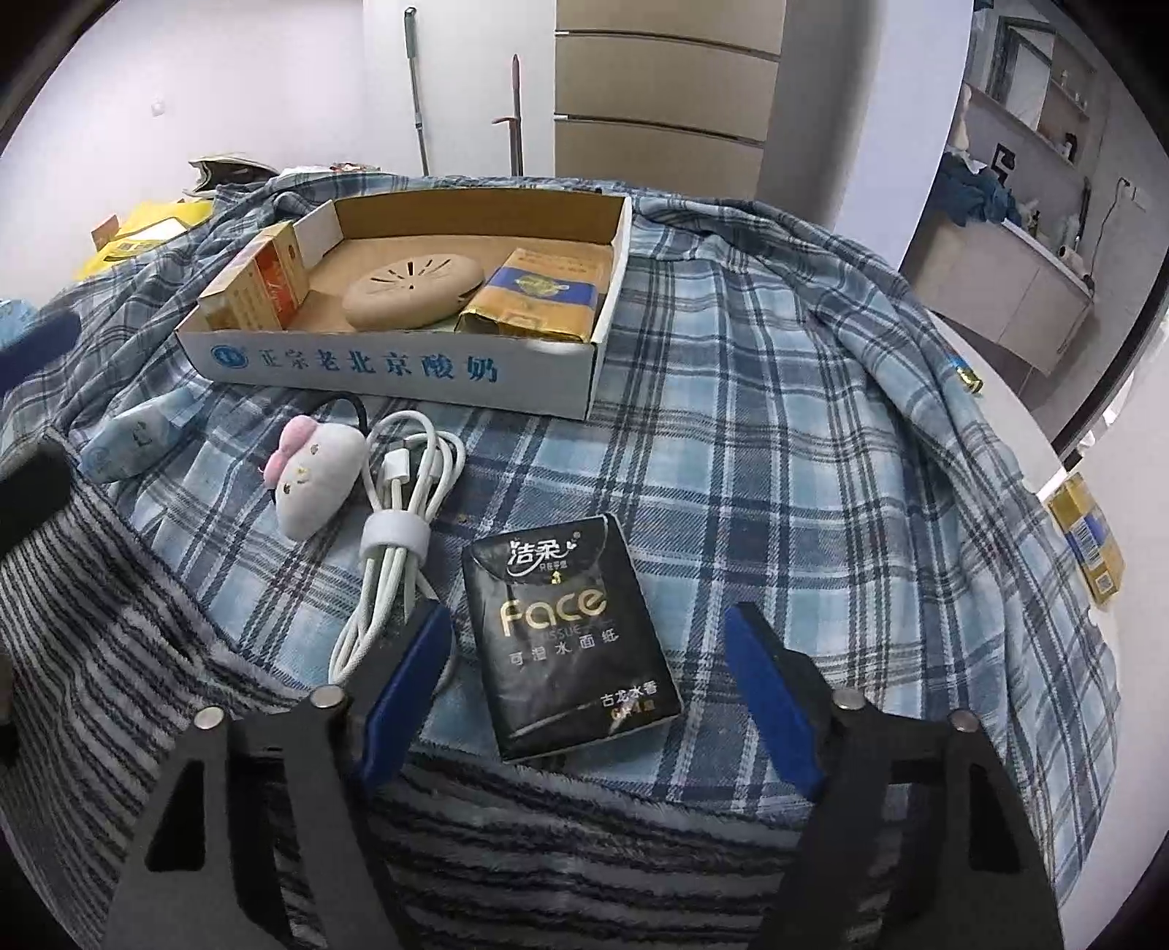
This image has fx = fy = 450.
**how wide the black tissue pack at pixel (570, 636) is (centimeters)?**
About 4.6 centimeters.

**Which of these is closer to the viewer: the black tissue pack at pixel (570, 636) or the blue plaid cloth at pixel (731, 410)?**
The black tissue pack.

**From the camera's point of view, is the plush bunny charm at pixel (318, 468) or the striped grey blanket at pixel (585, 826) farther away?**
The plush bunny charm.

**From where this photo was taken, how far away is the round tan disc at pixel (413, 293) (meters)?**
About 0.196 meters.

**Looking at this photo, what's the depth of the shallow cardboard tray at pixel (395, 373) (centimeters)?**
About 17.3 centimeters.

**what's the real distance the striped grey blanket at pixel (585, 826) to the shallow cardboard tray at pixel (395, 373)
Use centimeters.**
About 17.4 centimeters.

